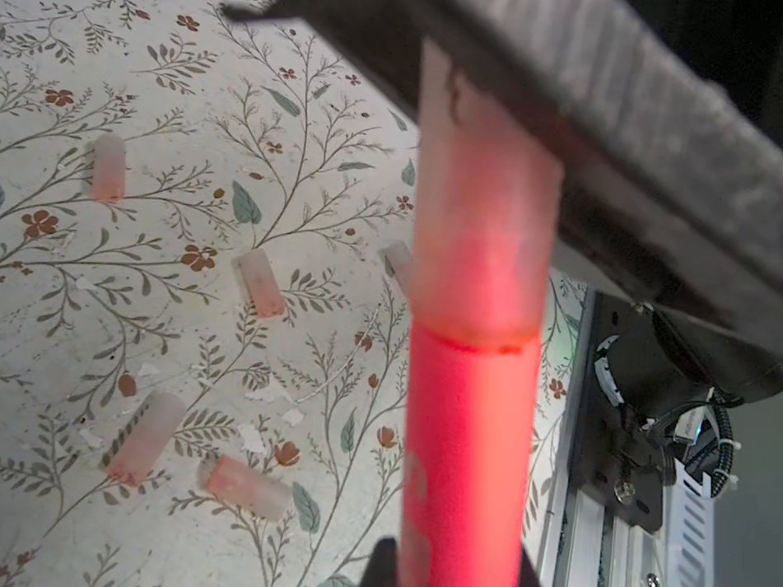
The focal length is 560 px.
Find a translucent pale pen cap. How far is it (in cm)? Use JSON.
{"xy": [488, 187], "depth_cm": 5.1}
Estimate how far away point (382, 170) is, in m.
0.44
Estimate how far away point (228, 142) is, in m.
0.37
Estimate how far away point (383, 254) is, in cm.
38.8
